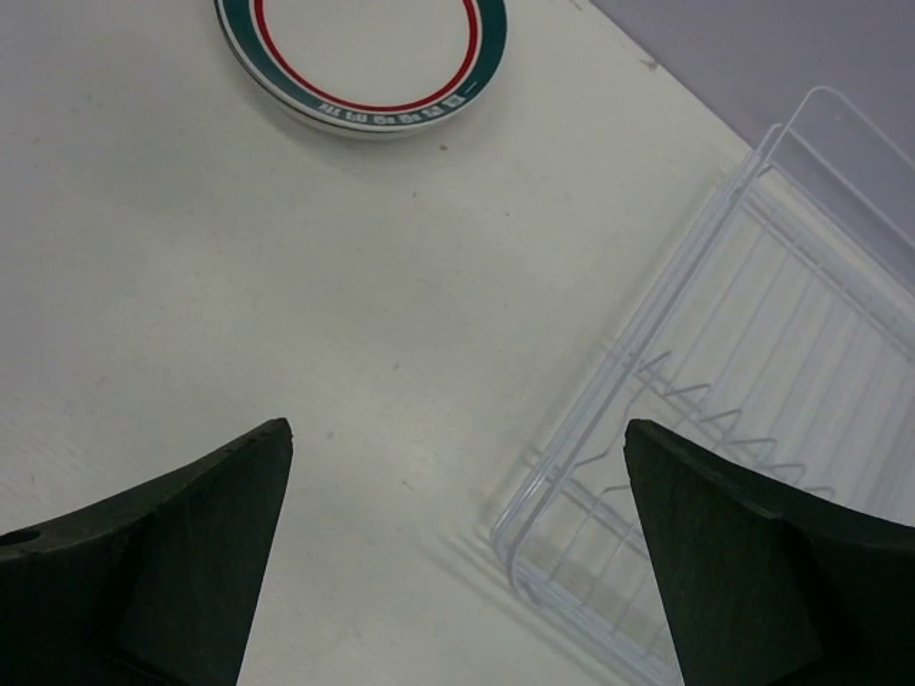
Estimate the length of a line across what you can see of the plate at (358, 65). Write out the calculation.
Actual span ≈ 17.9 cm
Edge pixels: (245, 66), (498, 66)
Span in the image = 498 - 245 = 253 px
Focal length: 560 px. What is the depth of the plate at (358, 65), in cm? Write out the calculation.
Distance = focal length · actual span / span in the image = 560 · 17.9 / 253 = 39.6 cm
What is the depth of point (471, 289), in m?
0.414
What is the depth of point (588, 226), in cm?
44.9
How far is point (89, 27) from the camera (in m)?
0.375
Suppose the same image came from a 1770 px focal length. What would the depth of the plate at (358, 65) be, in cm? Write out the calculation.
Distance = focal length · actual span / span in the image = 1770 · 17.9 / 253 = 125.2 cm
